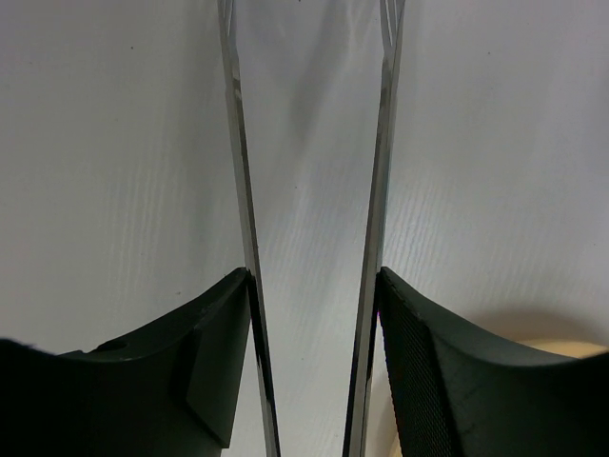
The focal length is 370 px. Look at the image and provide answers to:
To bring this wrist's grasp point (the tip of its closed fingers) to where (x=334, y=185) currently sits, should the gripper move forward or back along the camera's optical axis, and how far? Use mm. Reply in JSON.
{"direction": "forward", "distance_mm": 62}

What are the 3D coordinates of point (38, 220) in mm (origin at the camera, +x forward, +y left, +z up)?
(200, 147, 5)

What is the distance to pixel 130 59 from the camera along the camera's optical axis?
185mm

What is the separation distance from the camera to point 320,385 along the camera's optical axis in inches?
9.50

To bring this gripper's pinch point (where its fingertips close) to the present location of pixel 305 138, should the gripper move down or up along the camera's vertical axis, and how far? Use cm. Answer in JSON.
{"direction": "up", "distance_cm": 6.9}

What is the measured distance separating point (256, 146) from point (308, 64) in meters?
0.05

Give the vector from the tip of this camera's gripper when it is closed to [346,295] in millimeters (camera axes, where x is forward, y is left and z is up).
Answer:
(79, -22, -21)

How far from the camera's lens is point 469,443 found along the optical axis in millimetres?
66

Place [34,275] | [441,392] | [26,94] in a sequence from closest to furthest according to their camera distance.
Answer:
[441,392] → [26,94] → [34,275]

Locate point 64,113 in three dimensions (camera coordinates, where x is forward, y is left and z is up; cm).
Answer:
(18.8, 12.6, 5.9)

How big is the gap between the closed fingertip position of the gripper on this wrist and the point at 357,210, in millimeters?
78

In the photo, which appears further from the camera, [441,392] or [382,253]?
[382,253]

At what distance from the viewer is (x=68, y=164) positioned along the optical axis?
194 millimetres

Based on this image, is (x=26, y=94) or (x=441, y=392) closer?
(x=441, y=392)

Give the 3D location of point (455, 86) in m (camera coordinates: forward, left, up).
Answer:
(0.204, -0.081, 0.079)

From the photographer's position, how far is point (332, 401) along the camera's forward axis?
0.804 ft

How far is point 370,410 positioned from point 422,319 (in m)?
0.19

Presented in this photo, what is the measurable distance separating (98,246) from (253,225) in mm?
87

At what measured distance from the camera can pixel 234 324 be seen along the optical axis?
0.12 m

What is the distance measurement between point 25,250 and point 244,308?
0.499ft

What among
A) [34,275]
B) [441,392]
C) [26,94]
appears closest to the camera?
[441,392]

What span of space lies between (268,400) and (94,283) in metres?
0.13

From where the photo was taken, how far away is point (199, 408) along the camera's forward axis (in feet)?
0.28

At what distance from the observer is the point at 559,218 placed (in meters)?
0.23

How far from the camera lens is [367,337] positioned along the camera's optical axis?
9.29 inches

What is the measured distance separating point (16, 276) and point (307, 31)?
0.683 feet

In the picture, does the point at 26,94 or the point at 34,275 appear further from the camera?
the point at 34,275
